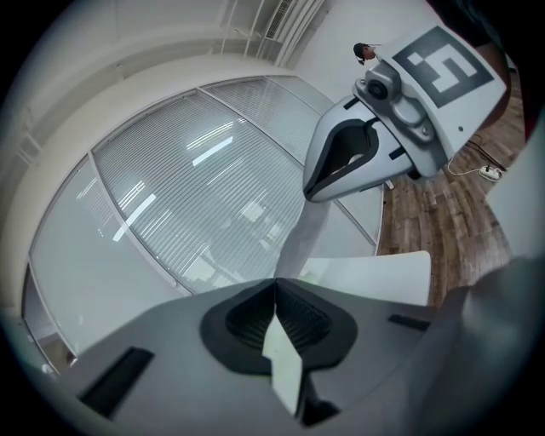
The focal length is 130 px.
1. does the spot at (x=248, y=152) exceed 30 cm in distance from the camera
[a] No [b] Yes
b
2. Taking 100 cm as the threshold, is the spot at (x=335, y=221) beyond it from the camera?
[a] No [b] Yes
a
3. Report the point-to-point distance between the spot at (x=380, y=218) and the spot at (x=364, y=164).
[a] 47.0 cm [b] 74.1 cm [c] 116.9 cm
c
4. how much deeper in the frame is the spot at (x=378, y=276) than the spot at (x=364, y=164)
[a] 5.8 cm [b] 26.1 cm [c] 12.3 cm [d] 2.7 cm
c
